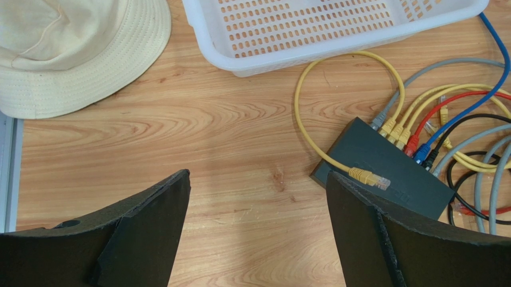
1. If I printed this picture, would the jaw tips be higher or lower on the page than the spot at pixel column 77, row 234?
Higher.
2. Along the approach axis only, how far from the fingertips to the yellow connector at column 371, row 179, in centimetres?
9.3
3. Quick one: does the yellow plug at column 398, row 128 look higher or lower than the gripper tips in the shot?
Higher.
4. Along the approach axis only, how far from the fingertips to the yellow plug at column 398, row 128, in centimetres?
16.5
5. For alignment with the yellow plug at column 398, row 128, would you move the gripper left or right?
right
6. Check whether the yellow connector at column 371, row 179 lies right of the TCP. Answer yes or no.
Yes.
